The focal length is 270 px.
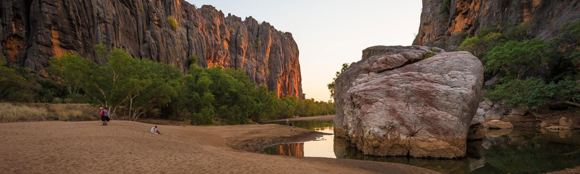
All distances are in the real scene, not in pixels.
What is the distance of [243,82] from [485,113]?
4754cm

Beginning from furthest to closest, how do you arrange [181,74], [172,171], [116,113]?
[181,74], [116,113], [172,171]

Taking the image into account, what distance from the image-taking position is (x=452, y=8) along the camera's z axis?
7662 cm

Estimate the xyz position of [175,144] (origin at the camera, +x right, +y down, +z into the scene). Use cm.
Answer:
(-672, 338, 1574)

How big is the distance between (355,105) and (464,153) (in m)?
7.33

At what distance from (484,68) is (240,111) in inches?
1659

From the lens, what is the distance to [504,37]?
50.7m

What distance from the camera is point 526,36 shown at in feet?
153

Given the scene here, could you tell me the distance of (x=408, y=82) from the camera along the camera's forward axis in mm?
18094

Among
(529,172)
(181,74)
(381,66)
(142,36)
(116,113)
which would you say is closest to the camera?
(529,172)

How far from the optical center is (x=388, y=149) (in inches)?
675

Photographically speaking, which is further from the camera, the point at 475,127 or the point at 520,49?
the point at 520,49

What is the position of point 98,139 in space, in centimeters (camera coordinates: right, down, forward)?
(-967, 262, 1357)

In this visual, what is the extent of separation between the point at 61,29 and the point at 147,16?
30060 millimetres

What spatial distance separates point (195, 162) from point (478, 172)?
1332 centimetres

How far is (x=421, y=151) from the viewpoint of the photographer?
1620 cm

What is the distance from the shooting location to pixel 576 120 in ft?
98.8

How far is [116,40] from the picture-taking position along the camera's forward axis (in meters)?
58.6

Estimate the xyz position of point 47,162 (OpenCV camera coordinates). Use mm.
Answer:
(-8235, 2581, 9141)

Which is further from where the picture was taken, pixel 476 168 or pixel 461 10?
pixel 461 10

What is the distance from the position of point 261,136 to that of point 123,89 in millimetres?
16426

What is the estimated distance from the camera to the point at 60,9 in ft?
157
